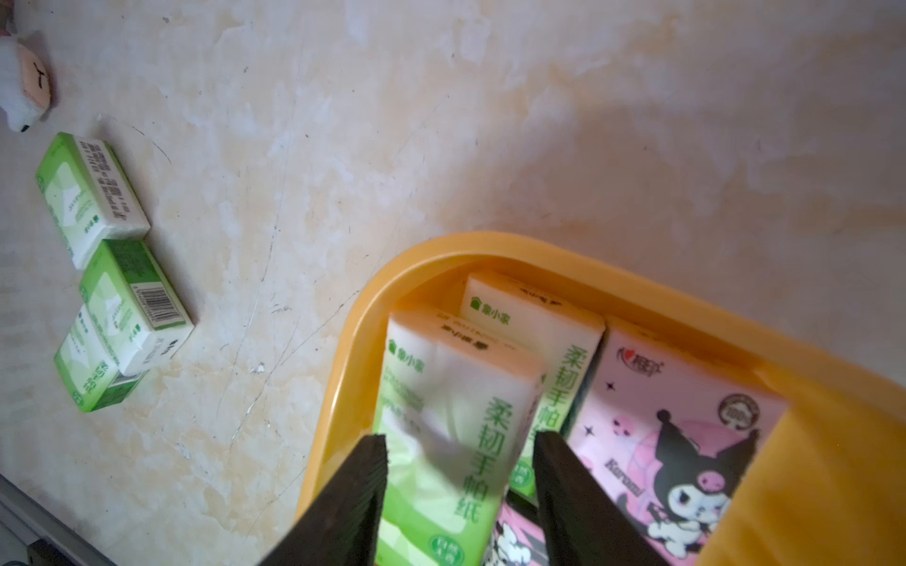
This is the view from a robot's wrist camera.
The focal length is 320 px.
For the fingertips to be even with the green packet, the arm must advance 0.3in.
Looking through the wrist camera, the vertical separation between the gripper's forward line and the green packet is 0.4in up.
